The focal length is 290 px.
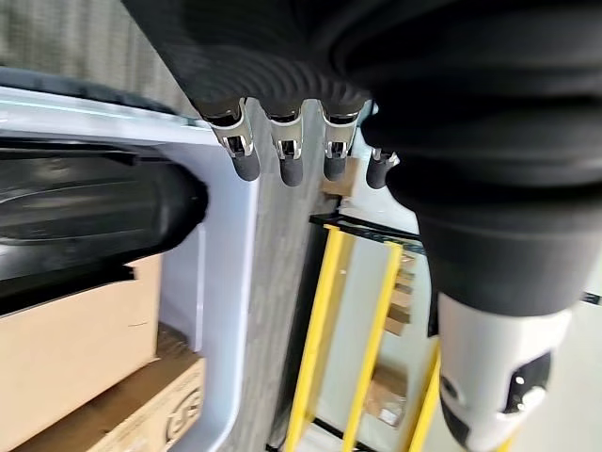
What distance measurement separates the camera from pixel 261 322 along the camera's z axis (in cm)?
113.8

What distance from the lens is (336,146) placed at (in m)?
0.152

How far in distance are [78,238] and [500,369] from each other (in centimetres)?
32.4

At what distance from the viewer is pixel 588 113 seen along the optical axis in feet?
0.143

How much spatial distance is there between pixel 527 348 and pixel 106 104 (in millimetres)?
284

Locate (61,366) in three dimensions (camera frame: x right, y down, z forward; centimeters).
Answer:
(-24.9, 12.5, 29.8)

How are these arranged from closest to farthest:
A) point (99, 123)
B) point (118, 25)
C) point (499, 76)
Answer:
point (499, 76)
point (99, 123)
point (118, 25)

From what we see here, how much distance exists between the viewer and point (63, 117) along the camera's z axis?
0.638 ft

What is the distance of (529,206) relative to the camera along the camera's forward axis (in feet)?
0.165

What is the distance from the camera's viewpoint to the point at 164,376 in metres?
0.424

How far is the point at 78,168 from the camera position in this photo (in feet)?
0.817

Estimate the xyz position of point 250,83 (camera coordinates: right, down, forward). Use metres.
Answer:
(-0.015, -0.043, 0.080)

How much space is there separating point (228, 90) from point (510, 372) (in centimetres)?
10.1

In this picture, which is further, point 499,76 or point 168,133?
point 168,133

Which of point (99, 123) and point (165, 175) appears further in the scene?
point (165, 175)

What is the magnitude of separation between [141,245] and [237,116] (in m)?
0.274

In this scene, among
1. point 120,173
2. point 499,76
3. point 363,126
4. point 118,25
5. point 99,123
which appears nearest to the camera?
point 499,76

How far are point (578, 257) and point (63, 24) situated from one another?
2.423 feet

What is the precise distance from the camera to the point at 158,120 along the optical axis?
26.1 centimetres

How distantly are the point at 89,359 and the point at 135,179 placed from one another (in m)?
0.204

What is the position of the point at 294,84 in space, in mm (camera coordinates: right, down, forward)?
(-3, -42, 79)

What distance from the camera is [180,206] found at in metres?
0.362
